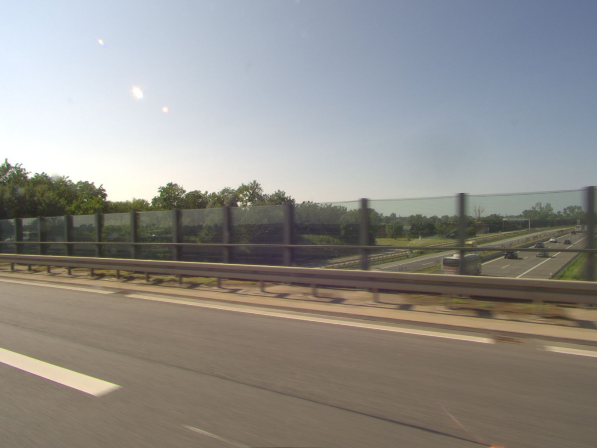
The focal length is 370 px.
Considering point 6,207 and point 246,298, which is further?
point 6,207

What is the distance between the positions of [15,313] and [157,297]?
8.99 ft

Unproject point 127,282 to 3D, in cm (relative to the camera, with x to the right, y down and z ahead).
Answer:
(-499, 163, 1039)

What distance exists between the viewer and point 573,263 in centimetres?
667

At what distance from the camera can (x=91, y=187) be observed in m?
75.3

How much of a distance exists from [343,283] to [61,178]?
7808 centimetres

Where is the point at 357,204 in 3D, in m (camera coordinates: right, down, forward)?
(1.36, -0.44, 8.56)

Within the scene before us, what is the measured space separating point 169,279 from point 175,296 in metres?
1.57

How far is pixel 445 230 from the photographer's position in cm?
762

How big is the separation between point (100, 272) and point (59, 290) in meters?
2.34

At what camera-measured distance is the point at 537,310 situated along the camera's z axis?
6372mm

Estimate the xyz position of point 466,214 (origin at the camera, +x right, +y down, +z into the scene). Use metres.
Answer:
(3.30, -0.18, 7.36)

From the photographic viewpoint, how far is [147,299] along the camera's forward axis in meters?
8.32

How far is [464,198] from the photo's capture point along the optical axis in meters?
7.39

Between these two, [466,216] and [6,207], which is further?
[6,207]

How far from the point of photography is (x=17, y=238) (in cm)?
1582

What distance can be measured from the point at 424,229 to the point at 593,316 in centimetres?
305

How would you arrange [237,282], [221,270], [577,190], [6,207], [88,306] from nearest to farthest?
[577,190] → [88,306] → [221,270] → [237,282] → [6,207]

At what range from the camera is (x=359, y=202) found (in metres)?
8.49

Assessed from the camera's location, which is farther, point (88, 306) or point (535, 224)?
point (88, 306)

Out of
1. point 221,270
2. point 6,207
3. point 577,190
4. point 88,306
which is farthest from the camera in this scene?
point 6,207

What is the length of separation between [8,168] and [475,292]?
70193 millimetres

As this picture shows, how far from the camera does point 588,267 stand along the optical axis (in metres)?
6.55
